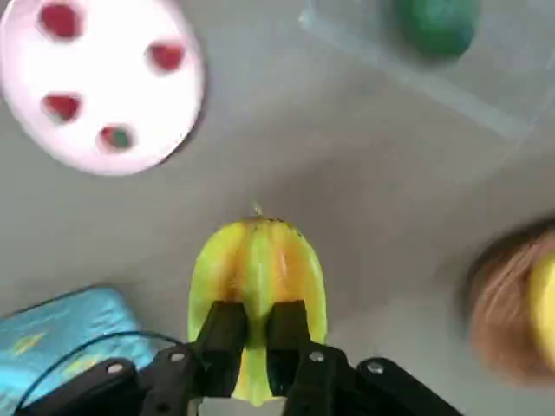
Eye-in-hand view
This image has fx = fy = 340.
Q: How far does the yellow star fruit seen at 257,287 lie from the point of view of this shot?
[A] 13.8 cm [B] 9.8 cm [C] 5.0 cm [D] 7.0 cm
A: [A] 13.8 cm
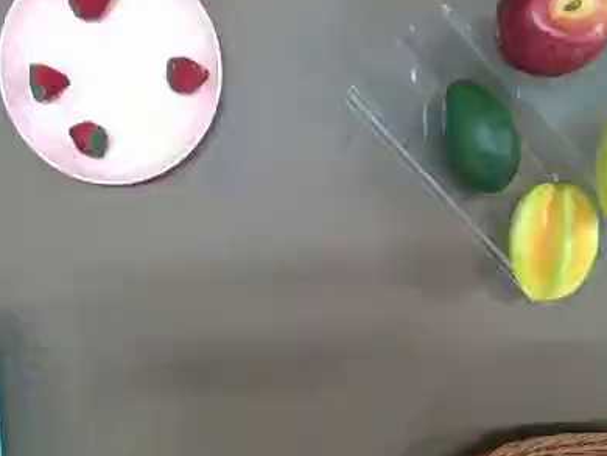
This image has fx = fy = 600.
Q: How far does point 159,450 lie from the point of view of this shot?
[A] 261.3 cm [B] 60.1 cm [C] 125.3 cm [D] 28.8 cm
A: [B] 60.1 cm
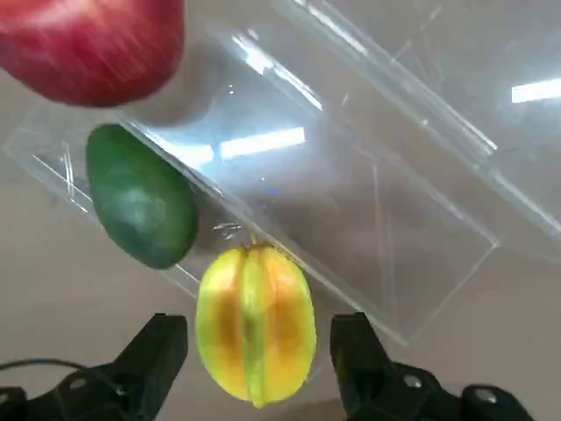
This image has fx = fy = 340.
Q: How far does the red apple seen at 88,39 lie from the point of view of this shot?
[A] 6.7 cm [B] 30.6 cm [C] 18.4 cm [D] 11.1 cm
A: [D] 11.1 cm
